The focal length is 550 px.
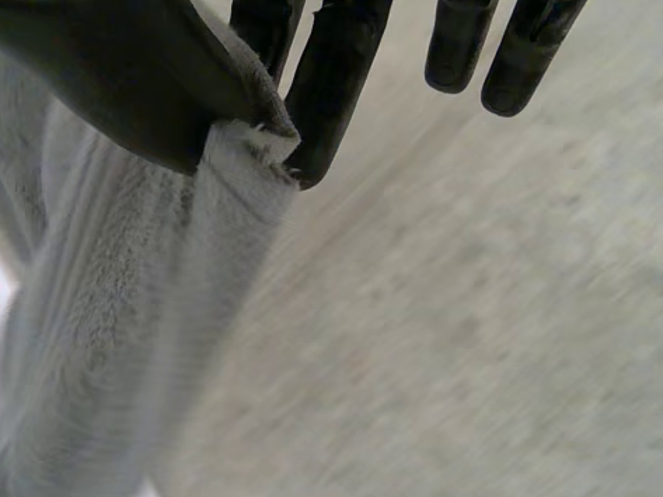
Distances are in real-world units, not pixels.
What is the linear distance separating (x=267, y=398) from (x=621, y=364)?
1.215 ft

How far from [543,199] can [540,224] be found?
28 millimetres

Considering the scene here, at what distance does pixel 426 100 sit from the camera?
66.6 cm

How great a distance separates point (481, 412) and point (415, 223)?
0.699 feet

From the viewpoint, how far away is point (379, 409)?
60.8cm

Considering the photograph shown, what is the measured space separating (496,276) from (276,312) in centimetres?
25.1

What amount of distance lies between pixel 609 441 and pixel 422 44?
1.581 feet

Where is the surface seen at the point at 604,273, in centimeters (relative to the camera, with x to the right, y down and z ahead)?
(27.8, 2.5, 58.4)

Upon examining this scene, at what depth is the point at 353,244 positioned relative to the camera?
0.651m

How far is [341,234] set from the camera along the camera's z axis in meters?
0.657

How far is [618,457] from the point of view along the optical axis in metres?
0.549

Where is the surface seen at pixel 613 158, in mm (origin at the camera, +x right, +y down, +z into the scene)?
(298, -96, 604)

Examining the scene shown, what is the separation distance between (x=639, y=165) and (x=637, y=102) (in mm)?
72

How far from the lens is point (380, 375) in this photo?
0.615 meters

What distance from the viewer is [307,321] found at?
645mm

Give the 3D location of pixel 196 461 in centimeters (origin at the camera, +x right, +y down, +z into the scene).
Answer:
(-15.8, 24.9, 64.2)

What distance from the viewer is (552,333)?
22.98 inches

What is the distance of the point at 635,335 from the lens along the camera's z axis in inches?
22.30
